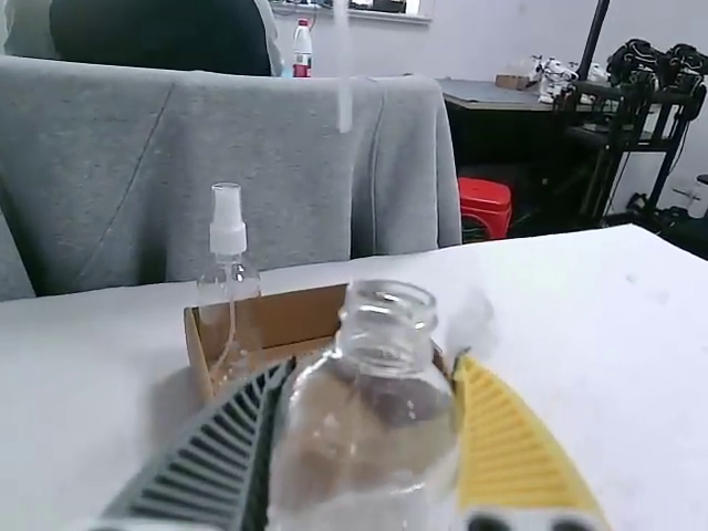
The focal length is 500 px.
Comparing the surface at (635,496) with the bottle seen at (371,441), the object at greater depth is the surface at (635,496).
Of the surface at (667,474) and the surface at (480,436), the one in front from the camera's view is the surface at (480,436).
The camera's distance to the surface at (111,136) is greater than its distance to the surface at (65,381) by 76 mm.
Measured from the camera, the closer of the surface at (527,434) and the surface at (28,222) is the surface at (527,434).
